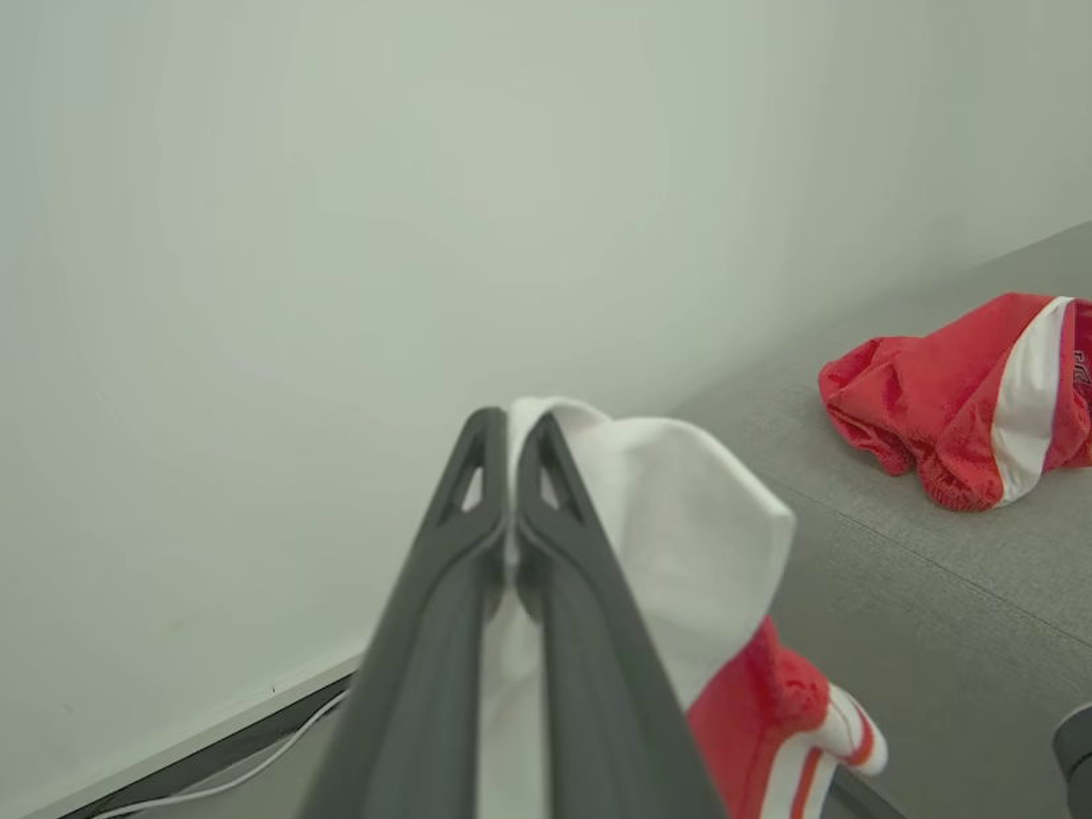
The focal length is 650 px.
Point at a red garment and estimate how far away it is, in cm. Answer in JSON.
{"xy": [967, 401], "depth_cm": 41.5}
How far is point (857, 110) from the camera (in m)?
0.811
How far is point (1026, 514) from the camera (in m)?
0.415
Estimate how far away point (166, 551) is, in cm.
55.3
